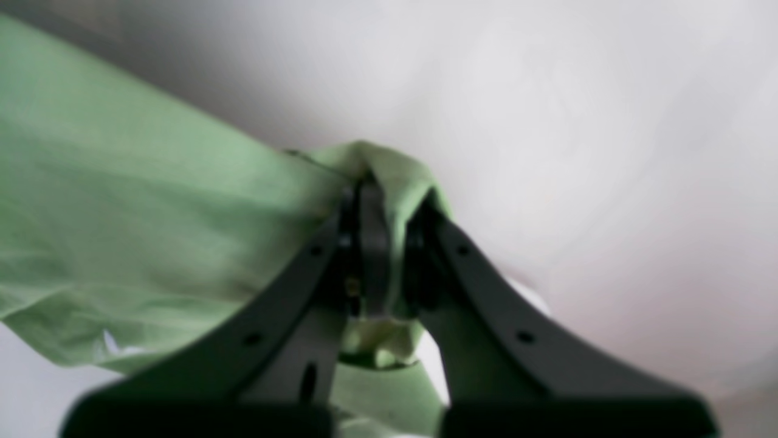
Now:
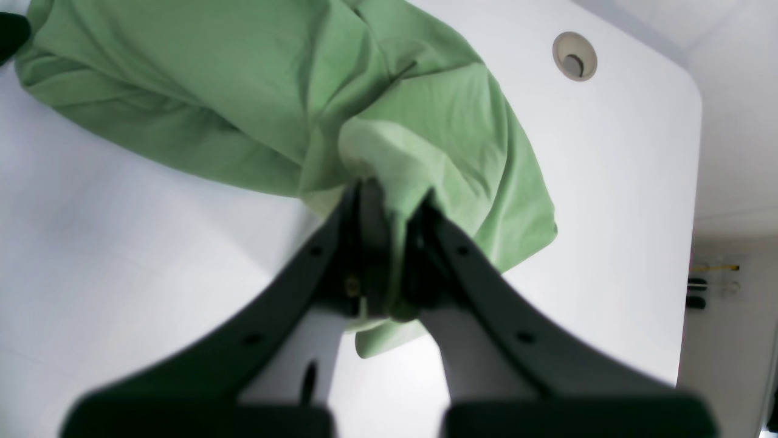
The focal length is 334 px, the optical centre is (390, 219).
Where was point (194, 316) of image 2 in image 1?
out of view
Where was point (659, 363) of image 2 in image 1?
out of view
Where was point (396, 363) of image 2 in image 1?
out of view
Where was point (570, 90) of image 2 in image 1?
hidden
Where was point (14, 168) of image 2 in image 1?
out of view
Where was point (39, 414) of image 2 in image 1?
out of view
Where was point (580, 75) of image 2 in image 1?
hidden
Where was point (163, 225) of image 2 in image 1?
out of view
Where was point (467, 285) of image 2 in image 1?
on the gripper
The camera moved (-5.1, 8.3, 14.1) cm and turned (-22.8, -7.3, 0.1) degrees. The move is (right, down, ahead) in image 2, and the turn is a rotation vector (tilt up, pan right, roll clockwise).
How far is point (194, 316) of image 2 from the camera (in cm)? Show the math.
Match in image 1: out of view, so can't triangulate
Depth by eye ~ 28.1 cm
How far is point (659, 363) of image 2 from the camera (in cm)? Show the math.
Match in image 1: out of view, so can't triangulate
Depth by eye ~ 40.3 cm
